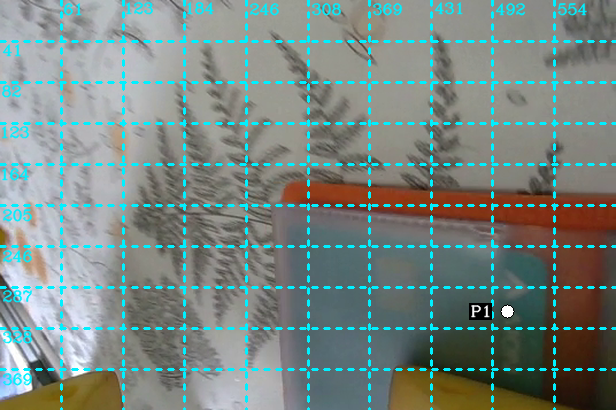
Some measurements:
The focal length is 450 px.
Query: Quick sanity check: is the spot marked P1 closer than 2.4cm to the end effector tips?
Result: no
